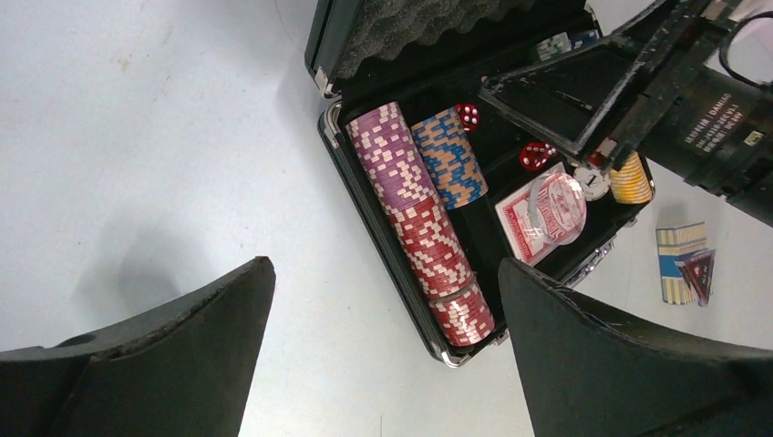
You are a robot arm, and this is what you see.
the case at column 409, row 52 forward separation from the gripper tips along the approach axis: 17.6 centimetres
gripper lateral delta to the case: right 1.7 centimetres
